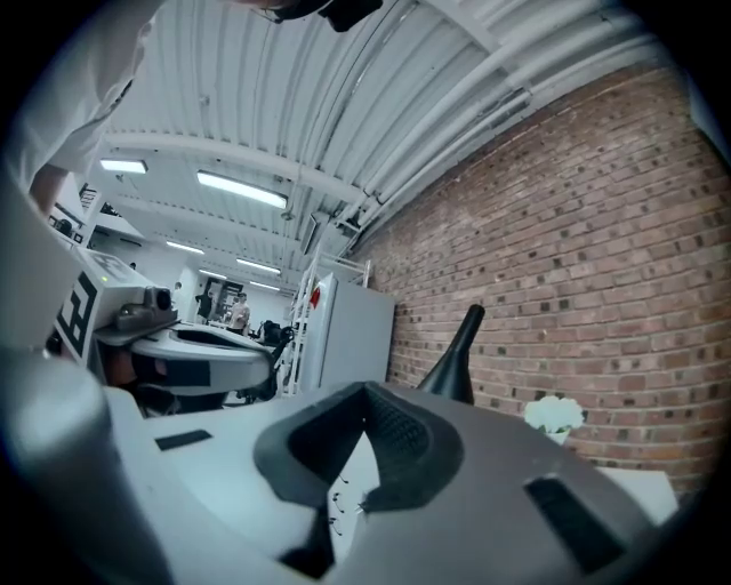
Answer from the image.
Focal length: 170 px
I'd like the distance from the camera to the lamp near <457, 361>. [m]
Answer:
0.3 metres
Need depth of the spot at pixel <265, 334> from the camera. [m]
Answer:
6.0 metres
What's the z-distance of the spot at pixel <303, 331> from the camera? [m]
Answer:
1.5 metres
